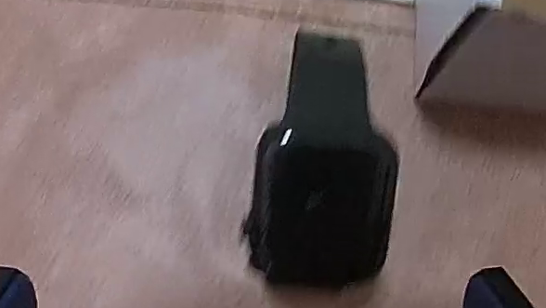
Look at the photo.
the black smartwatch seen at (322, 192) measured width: 3 cm
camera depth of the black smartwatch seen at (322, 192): 13 cm
